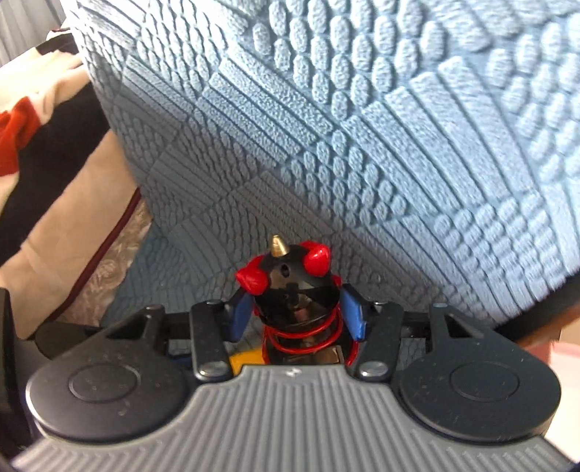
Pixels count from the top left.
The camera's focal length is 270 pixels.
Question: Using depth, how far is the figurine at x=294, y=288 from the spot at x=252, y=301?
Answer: approximately 2.2 cm

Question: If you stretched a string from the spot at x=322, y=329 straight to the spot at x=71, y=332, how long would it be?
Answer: approximately 18.1 cm

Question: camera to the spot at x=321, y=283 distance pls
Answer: approximately 12.6 cm

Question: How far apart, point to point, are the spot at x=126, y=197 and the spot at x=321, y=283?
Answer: approximately 22.6 cm

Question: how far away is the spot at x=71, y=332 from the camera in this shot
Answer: approximately 14.5 cm

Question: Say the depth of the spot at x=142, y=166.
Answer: approximately 22.8 cm

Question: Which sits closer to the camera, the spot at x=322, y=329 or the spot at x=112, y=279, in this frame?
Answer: the spot at x=322, y=329

